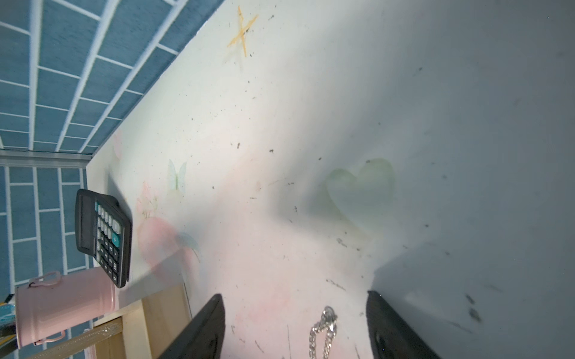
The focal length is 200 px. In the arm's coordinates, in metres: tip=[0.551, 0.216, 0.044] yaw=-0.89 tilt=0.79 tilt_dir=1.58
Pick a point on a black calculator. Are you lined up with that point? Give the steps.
Black calculator: at (102, 223)
Where the gripper would land if it went straight down: (319, 281)
Error right in the picture ≈ -0.395 m
Error up in the picture ≈ -0.009 m, after correcting for the viewing angle (in raw pixels, the point is above the landing spot)
Picture right, in the arm's axes = (cos(yaw), sin(yaw)) = (cos(-0.89), sin(-0.89)) = (0.629, -0.777)
Picture up, in the arm's axes = (-sin(yaw), cos(yaw)) = (0.777, 0.629)
Move = error right * picture right + error up * picture up = -0.395 * (0.629, -0.777) + (-0.009) * (0.777, 0.629) = (-0.255, 0.301) m
Target = tip + move = (0.551, 0.216) + (-0.255, 0.301) = (0.296, 0.517) m
Length of the move = sqrt((-0.255)^2 + 0.301^2) = 0.394 m
Lined up (within 0.02 m)? 0.394 >= 0.02, so no
